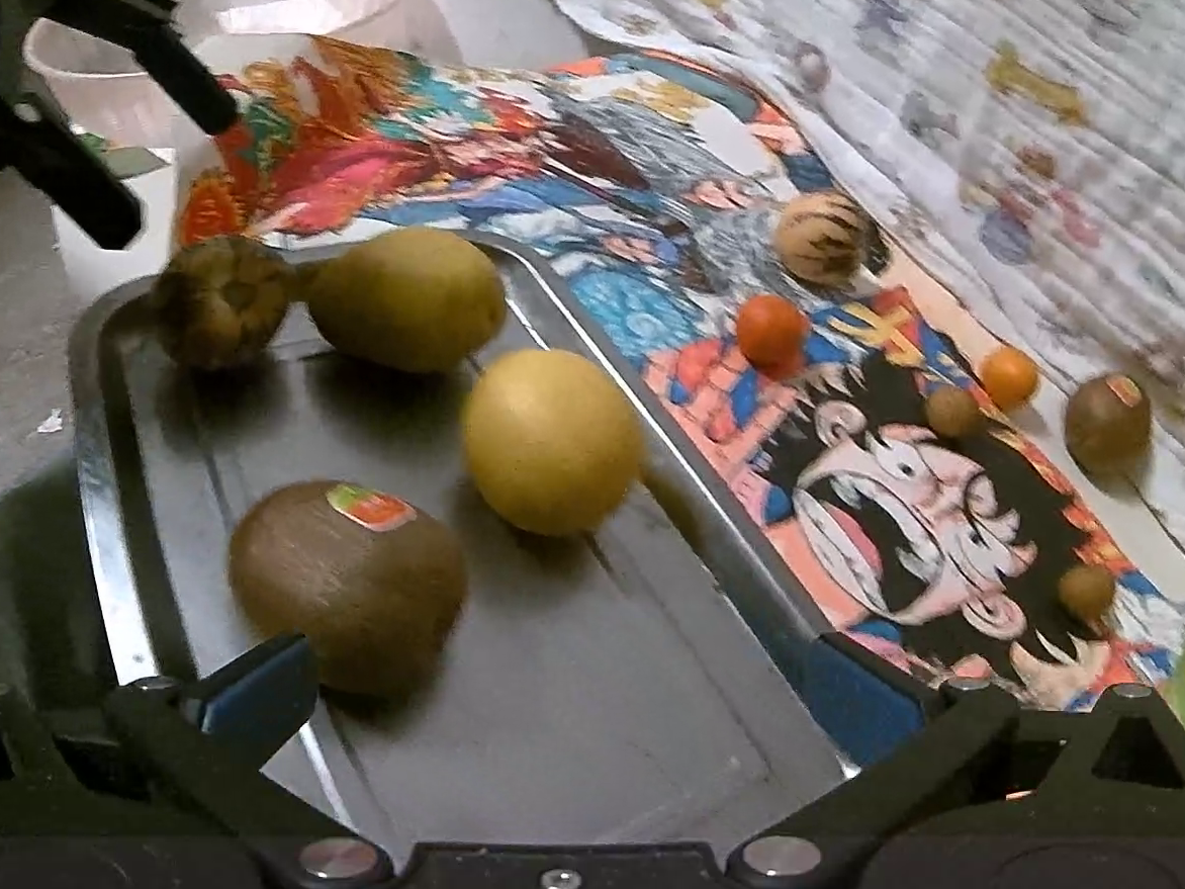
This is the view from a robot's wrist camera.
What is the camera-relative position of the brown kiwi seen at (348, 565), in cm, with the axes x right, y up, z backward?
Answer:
[-5.2, -2.6, -17.7]
